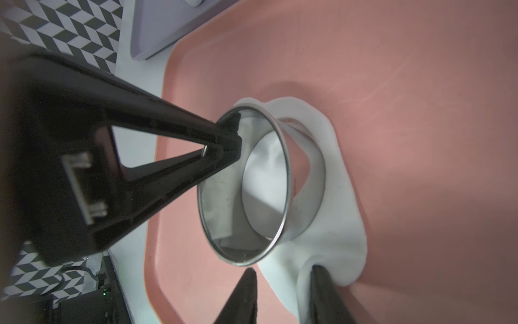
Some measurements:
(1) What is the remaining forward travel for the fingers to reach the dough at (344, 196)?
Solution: 0.4 inches
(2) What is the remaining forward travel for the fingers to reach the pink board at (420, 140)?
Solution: 0.3 inches
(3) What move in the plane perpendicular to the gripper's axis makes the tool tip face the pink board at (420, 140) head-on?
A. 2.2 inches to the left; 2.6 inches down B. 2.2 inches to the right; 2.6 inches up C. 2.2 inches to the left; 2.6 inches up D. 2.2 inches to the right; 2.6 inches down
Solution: B.
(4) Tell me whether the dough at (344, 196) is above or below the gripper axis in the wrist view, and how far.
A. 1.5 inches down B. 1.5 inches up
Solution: B.
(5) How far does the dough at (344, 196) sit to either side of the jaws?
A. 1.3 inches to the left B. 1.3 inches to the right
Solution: B.
